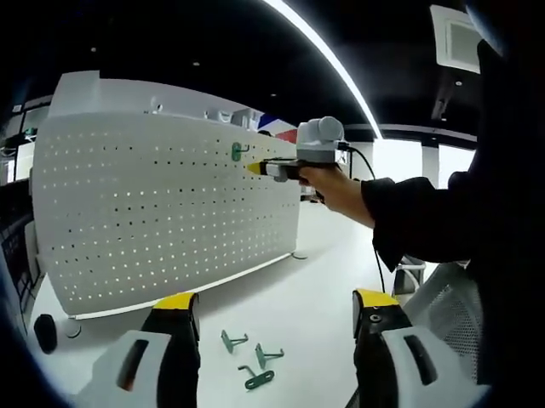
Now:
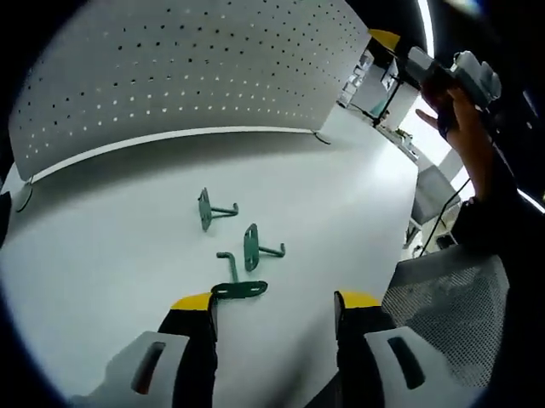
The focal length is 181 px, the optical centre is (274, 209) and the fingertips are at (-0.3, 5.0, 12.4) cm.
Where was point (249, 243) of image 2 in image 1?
[258, 354]
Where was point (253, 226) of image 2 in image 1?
[258, 344]
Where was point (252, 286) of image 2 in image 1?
[265, 375]
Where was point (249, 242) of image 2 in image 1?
[258, 353]
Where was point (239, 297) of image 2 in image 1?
[259, 385]
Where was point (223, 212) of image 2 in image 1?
[239, 341]
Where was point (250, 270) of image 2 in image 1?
[262, 368]
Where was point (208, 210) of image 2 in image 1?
[228, 342]
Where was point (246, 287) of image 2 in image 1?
[262, 377]
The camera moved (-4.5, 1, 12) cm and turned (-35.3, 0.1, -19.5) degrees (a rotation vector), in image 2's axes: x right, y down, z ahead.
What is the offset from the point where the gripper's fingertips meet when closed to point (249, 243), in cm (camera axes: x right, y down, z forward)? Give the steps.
Same point in image 1: (258, 354)
Lens distortion: too large to triangulate
Estimated depth ≈ 16.0 cm
Right of the camera = (x − centre x) × depth / focal length = (249 − 274) × 16.0 / 181 = -2.2 cm
Down from the camera = (y − centre y) × depth / focal length = (243 − 209) × 16.0 / 181 = 3.0 cm
Offset = (right, down, depth) − fingertips = (-2.2, 3.0, 16.0) − (-0.3, 5.0, 12.4) = (-1.9, -2.0, 3.6) cm
Between the fingers? no
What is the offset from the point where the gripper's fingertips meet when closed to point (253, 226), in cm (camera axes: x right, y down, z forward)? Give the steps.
Same point in image 1: (258, 344)
Lens distortion: too large to triangulate
Estimated depth ≈ 16.5 cm
Right of the camera = (x − centre x) × depth / focal length = (253 − 274) × 16.5 / 181 = -1.9 cm
Down from the camera = (y − centre y) × depth / focal length = (226 − 209) × 16.5 / 181 = 1.5 cm
Offset = (right, down, depth) − fingertips = (-1.9, 1.5, 16.5) − (-0.3, 5.0, 12.4) = (-1.6, -3.5, 4.1) cm
Between the fingers? no
